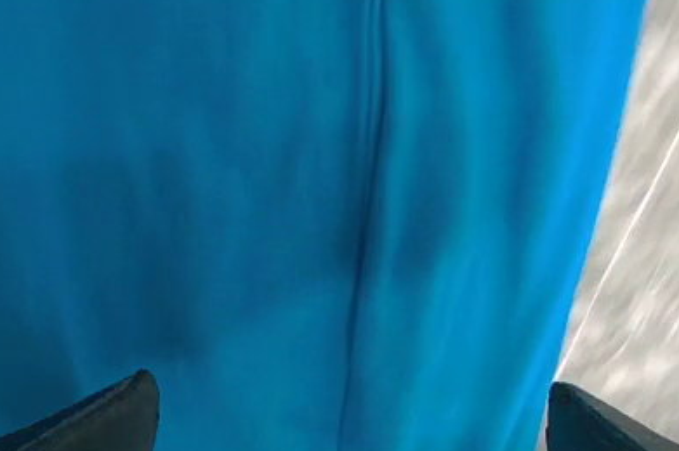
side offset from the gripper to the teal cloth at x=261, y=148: left by 2.2 centimetres
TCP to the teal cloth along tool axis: 5.0 centimetres
